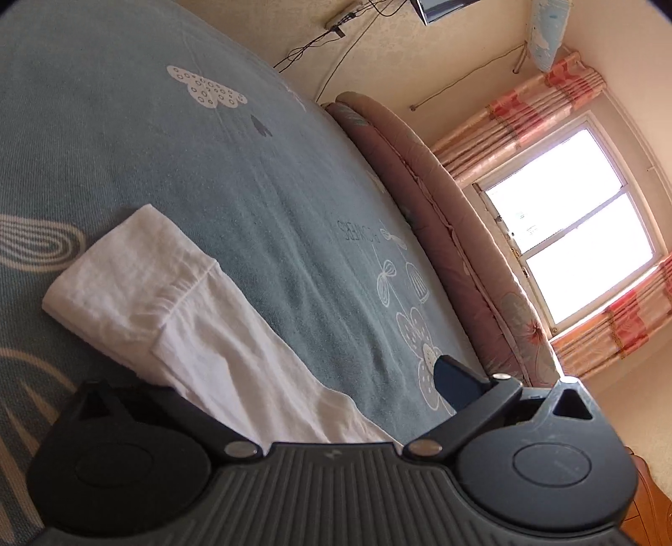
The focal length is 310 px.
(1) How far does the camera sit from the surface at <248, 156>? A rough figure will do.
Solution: 27 centimeters
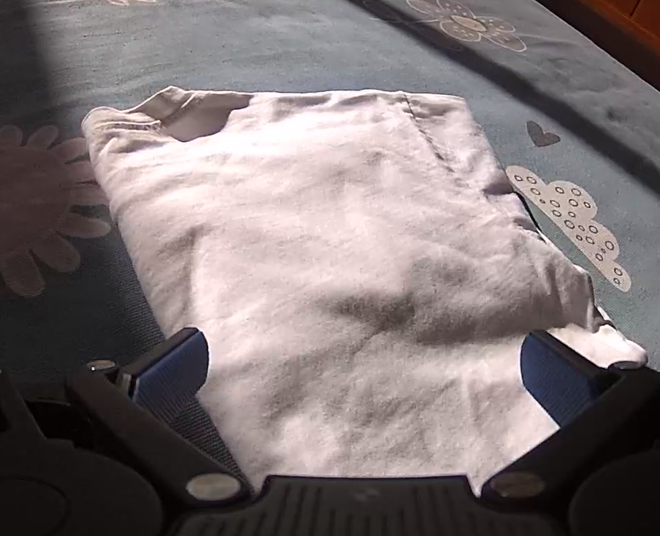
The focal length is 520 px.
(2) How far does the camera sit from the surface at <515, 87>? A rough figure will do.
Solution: 49 centimeters
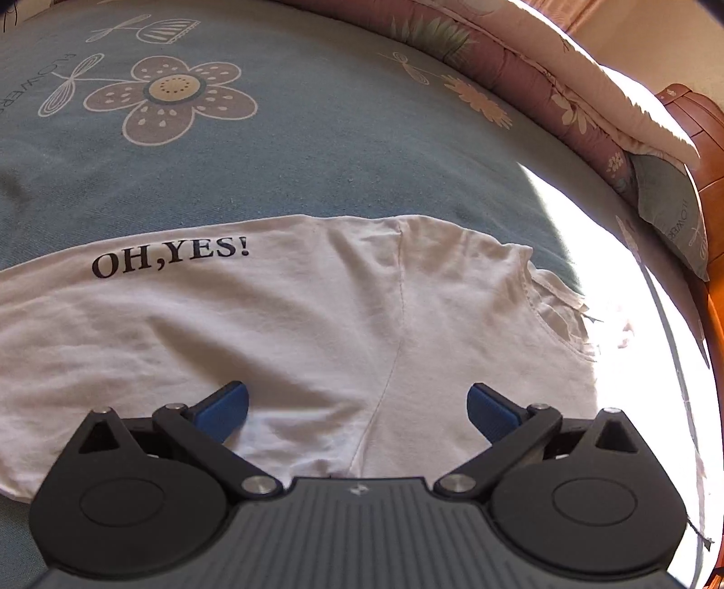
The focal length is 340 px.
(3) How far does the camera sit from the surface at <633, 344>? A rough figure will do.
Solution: 31 centimeters
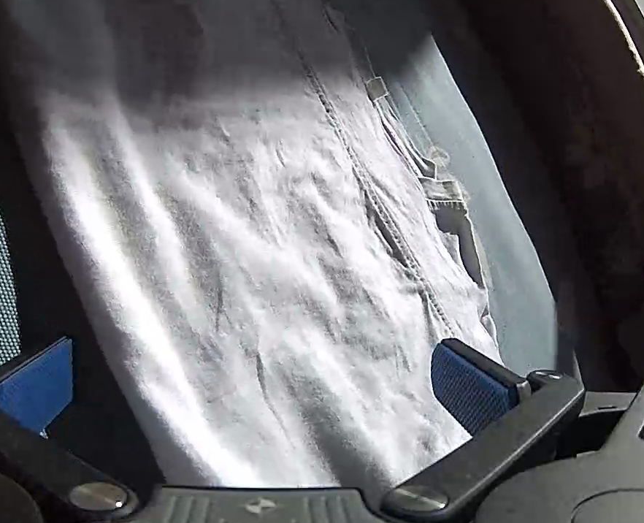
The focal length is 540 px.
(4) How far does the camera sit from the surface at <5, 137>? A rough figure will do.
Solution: 14 centimeters
